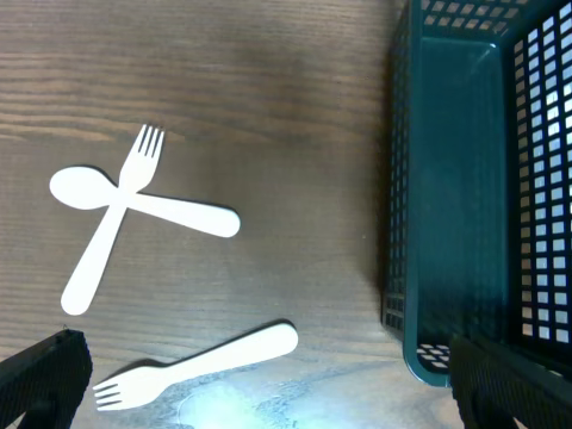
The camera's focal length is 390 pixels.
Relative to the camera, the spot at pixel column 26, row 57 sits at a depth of 327 mm.
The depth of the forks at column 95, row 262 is 300 mm.
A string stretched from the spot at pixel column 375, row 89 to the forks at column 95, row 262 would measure 279 mm.
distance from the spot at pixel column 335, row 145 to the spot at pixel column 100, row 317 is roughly 237 mm
